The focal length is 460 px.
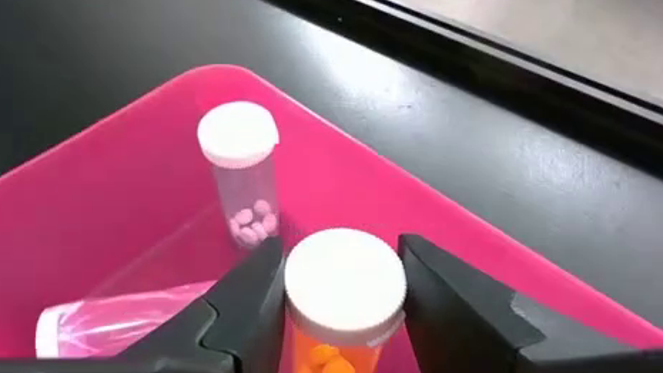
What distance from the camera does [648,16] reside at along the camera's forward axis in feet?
5.794

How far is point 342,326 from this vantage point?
0.281ft

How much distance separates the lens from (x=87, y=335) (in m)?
0.161

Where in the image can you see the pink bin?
[23,248]

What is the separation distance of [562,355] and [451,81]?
24.5 cm

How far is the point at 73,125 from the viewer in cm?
26.2

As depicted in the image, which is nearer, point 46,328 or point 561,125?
point 46,328

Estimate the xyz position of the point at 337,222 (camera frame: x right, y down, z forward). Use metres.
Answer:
(0.002, 0.014, 0.187)

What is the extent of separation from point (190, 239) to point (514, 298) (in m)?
0.159

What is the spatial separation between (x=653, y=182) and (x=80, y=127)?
30.6cm

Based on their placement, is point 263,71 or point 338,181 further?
point 263,71

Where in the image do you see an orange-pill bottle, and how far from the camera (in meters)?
[342, 329], 0.085 meters

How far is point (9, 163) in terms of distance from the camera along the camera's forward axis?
24.2 cm

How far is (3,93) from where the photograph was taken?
0.283 meters

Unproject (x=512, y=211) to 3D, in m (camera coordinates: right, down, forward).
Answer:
(0.084, 0.012, 0.221)

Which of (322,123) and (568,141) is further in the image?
(568,141)

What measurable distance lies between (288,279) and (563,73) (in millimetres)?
236

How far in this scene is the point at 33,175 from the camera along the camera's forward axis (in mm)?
143

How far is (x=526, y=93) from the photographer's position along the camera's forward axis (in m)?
0.270
